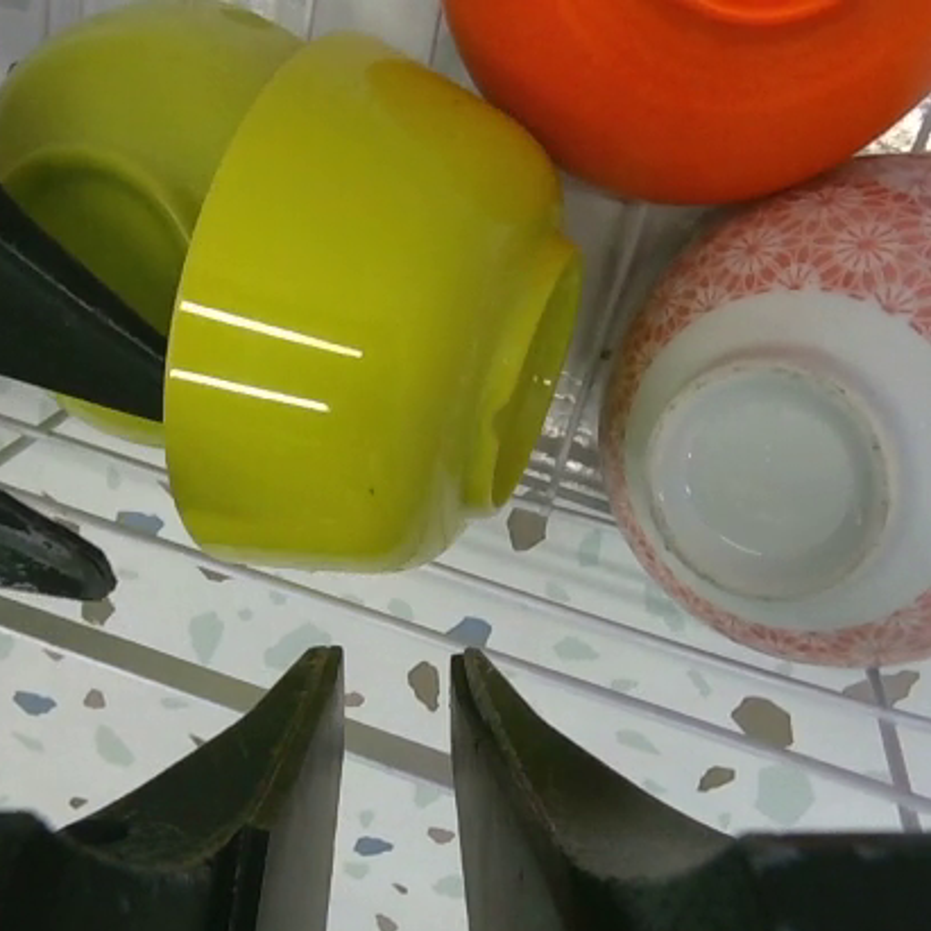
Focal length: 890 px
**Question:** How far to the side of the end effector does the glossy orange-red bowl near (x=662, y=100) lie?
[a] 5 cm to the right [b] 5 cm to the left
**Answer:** a

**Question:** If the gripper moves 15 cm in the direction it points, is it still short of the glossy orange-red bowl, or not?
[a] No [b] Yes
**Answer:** a

